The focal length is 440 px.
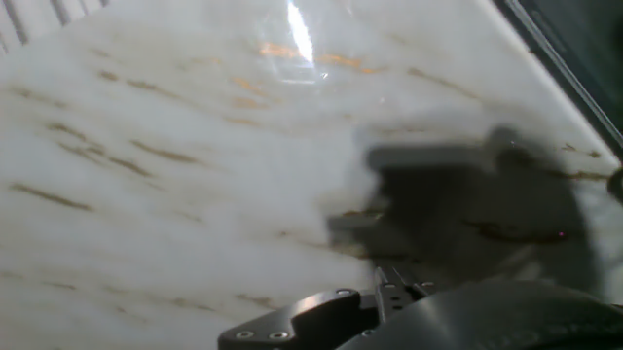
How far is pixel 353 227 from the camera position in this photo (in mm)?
465

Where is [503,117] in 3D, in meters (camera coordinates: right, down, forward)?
(0.185, -0.059, 0.440)

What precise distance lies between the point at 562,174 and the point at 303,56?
28.8 cm

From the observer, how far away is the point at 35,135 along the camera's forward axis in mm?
451

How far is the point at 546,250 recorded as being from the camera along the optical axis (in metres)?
0.467

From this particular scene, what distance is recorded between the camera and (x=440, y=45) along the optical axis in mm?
428

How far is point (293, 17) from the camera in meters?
0.424

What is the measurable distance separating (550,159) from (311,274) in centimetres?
27.4

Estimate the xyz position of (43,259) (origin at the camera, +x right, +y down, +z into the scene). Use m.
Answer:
(-0.296, 0.089, 0.477)

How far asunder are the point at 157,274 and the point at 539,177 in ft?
1.362

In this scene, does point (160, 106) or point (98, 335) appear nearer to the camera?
point (160, 106)

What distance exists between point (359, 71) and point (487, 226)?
0.209m

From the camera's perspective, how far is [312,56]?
1.414 ft

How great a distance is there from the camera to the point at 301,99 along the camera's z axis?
0.439 m

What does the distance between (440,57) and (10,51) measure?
0.423m

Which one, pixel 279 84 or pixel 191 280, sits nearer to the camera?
pixel 279 84

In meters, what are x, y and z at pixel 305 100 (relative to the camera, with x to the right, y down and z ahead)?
(-0.013, -0.076, 0.439)

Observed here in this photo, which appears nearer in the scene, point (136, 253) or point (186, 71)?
point (186, 71)

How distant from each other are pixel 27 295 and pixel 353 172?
1.256ft

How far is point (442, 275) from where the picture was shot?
1.556 feet

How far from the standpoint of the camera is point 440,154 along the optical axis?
448 millimetres
